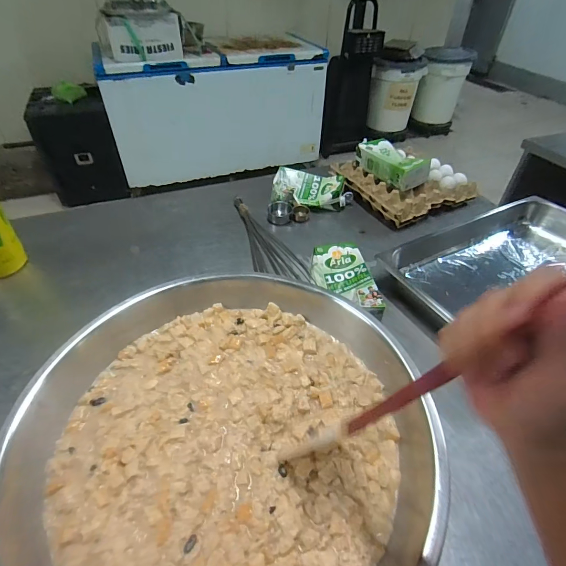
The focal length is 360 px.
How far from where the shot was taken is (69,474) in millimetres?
387

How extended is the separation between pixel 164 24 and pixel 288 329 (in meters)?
2.034

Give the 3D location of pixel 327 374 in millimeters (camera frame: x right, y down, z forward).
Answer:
(60, 124, 481)

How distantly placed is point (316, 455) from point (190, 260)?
1.704 ft

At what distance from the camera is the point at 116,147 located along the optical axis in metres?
2.162

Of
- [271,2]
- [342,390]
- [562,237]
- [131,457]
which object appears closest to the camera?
[131,457]

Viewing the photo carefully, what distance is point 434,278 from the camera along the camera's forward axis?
2.470ft

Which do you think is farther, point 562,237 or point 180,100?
point 180,100

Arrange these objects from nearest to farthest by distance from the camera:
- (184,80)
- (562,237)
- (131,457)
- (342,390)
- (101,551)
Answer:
1. (101,551)
2. (131,457)
3. (342,390)
4. (562,237)
5. (184,80)

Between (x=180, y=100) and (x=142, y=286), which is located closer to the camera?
(x=142, y=286)

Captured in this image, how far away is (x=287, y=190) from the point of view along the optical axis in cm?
92.4

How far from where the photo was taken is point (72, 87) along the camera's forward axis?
209.3 centimetres

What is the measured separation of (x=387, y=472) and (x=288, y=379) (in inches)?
6.28

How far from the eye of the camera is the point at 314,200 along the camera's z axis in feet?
2.997

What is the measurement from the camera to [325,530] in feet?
1.170

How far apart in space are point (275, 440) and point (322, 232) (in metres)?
0.571

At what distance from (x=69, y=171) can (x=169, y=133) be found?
2.091 ft

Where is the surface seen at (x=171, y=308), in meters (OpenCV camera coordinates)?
(-0.171, 0.038, 0.547)

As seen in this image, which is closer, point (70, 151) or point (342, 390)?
point (342, 390)

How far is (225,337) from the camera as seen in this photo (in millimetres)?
529

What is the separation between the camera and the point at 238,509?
1.201 ft

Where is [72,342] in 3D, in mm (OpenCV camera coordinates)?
(-272, 77, 460)

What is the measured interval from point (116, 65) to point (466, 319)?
2290mm
